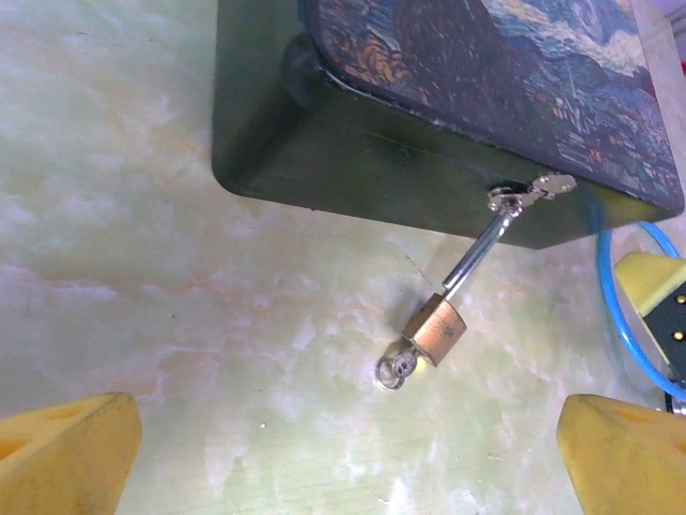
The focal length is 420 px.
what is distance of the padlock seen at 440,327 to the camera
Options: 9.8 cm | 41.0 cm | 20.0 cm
20.0 cm
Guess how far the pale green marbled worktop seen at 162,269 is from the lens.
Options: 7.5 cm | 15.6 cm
15.6 cm
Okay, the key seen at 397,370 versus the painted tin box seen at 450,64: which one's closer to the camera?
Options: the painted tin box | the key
the painted tin box
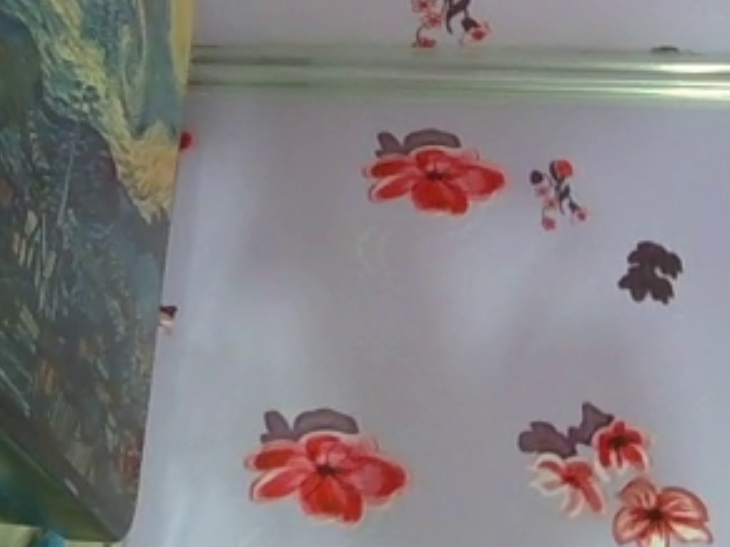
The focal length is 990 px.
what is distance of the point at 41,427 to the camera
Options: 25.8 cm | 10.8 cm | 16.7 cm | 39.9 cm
16.7 cm
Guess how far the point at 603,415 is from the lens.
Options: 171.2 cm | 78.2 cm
78.2 cm
